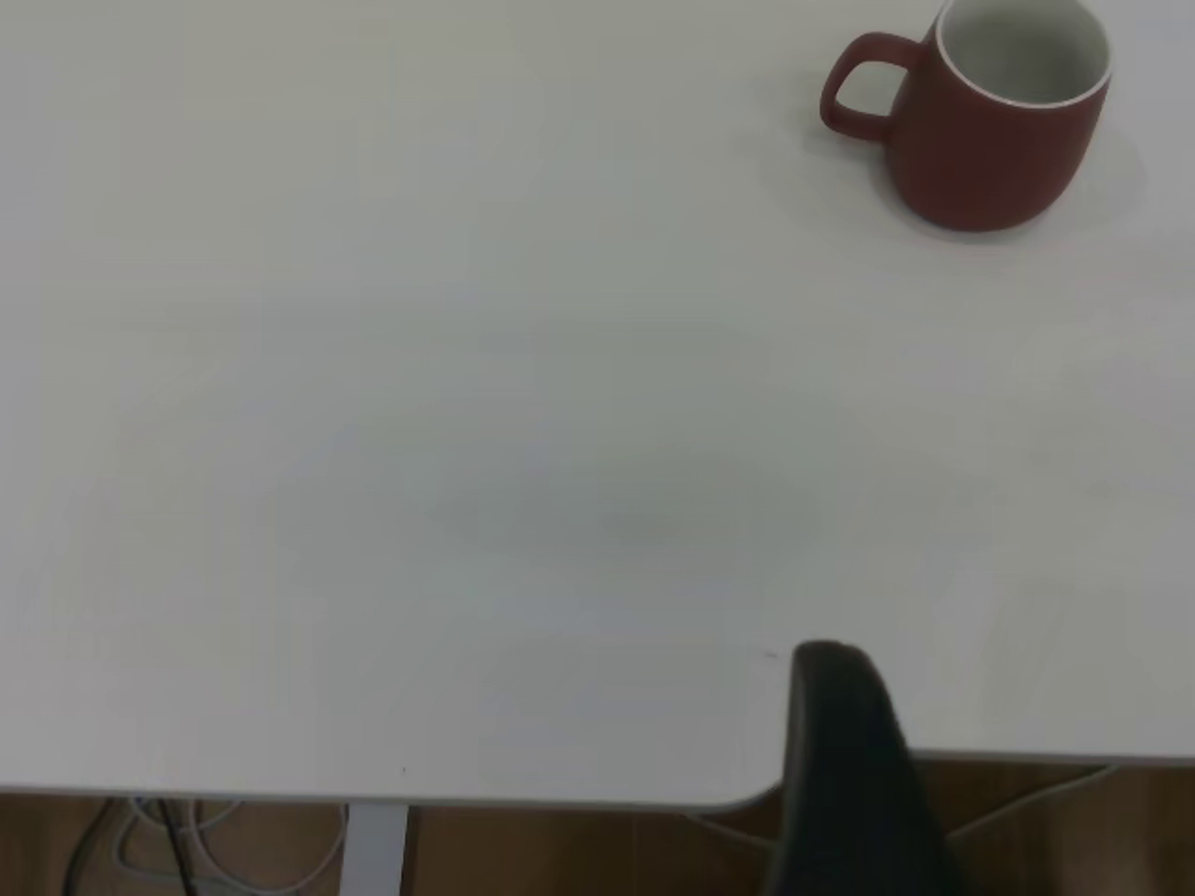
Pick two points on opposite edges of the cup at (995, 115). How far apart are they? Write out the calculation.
True span ~ 12.9 cm
Endpoints: (822, 115), (1096, 115)
Apparent span = 1096 - 822 = 274 px
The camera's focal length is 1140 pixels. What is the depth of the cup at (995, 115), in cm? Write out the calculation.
Distance = focal length * true span / apparent span = 1140 * 12.9 / 274 = 53.7 cm
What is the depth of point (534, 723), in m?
0.466
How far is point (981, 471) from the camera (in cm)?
51.9
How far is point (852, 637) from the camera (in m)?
0.484
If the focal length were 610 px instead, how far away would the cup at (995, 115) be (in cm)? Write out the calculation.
Distance = focal length * true span / apparent span = 610 * 12.9 / 274 = 28.7 cm
